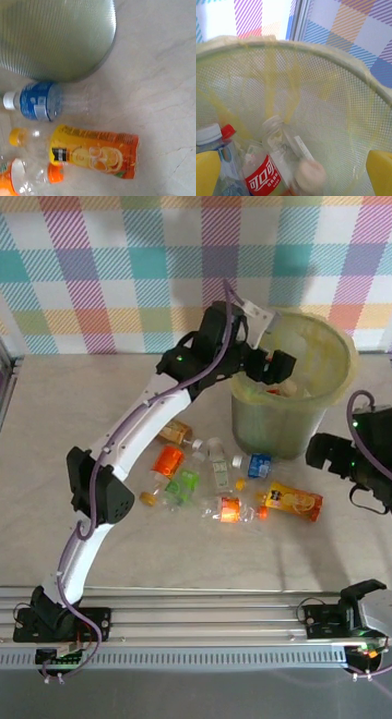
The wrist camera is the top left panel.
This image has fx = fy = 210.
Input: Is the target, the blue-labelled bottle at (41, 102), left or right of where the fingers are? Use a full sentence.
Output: Relative to my fingers, the blue-labelled bottle at (41, 102) is on my left.
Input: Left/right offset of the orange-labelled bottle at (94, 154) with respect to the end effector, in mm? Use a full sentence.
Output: Compared with the fingertips, the orange-labelled bottle at (94, 154) sits off to the side by 2 millimeters left.
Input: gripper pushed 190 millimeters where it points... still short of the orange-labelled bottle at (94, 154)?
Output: No
